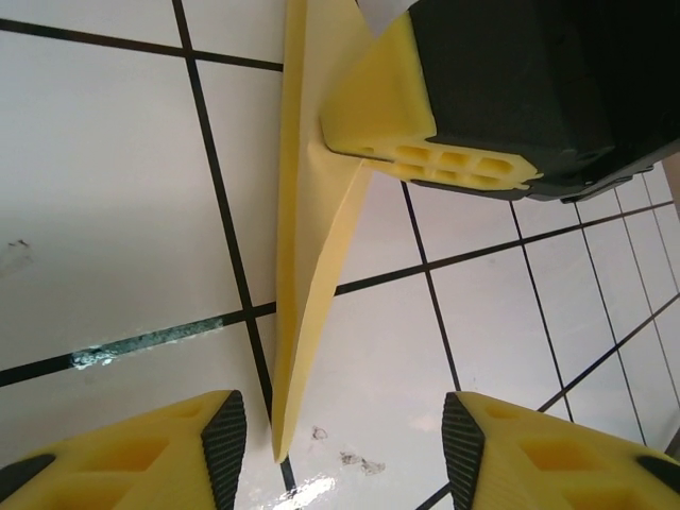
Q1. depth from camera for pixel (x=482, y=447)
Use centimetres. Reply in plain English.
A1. In camera coordinates, pixel (x=482, y=447) has a depth of 6.8 centimetres.

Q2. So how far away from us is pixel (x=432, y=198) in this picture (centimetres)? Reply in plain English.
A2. Pixel (x=432, y=198) lies at roughly 22.7 centimetres from the camera.

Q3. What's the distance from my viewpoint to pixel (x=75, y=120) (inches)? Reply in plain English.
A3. The estimated depth of pixel (x=75, y=120) from the camera is 5.1 inches.

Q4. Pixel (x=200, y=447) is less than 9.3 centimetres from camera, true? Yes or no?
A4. yes

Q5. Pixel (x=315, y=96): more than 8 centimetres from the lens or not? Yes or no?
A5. yes

